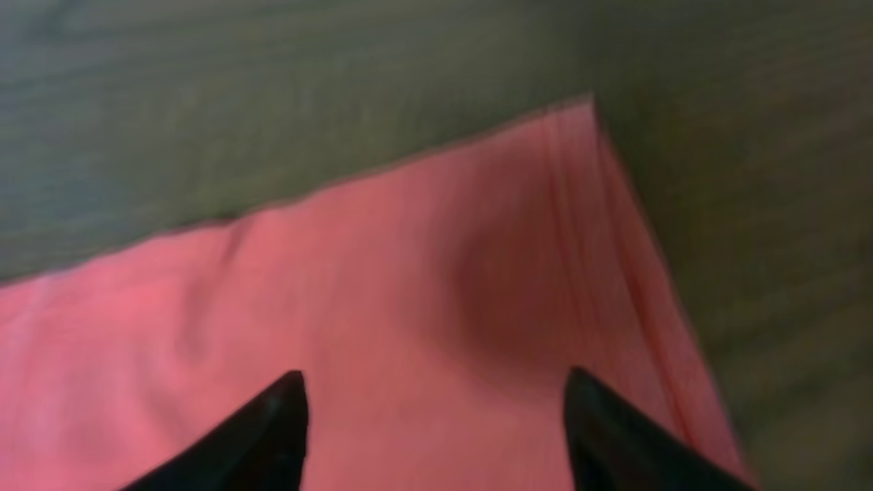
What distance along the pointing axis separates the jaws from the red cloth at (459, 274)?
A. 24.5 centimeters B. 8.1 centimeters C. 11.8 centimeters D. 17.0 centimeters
B.
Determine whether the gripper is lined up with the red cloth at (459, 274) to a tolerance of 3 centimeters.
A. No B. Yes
B.
